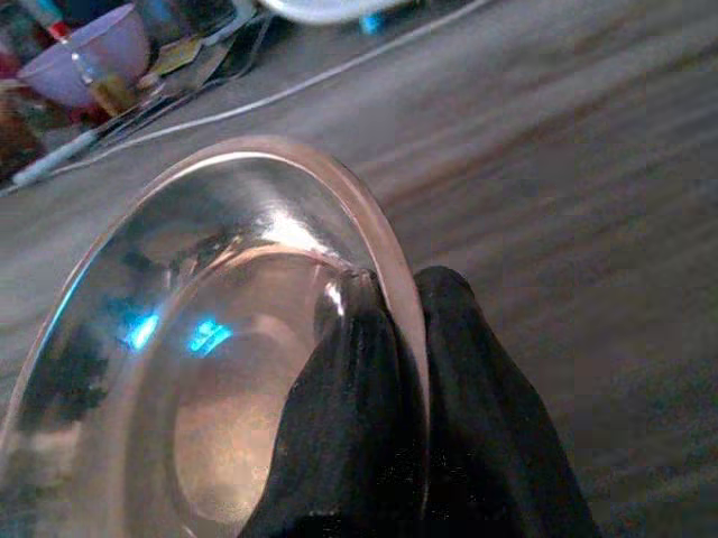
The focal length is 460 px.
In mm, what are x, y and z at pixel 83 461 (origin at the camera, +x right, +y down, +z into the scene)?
(-93, 66, 153)

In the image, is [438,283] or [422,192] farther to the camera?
[422,192]

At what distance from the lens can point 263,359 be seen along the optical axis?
142 millimetres

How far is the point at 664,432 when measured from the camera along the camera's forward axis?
0.304 feet

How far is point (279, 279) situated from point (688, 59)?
16.8 cm

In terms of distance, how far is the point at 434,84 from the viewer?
0.227 meters

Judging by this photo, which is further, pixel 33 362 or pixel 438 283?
pixel 33 362

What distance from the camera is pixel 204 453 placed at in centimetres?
14.0

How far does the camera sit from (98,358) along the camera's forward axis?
0.165 meters

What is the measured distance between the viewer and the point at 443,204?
0.164 metres

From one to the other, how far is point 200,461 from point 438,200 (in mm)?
117

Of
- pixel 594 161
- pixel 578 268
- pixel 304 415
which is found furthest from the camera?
pixel 594 161

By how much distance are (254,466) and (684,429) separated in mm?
103

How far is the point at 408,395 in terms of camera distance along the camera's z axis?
7.1 centimetres

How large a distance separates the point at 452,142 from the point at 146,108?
297 millimetres

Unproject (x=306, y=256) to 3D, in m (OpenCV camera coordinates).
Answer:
(-0.017, -0.002, 0.145)

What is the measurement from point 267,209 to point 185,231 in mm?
35

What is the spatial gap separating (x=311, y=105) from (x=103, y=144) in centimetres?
20.4

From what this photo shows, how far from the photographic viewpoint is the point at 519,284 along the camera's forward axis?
5.11 inches

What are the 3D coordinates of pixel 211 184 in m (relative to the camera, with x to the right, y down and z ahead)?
(-0.046, -0.024, 0.141)

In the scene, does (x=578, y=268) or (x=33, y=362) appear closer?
(x=578, y=268)

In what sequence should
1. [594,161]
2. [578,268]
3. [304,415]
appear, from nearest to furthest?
[304,415] < [578,268] < [594,161]

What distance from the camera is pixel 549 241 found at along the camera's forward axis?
13.6cm
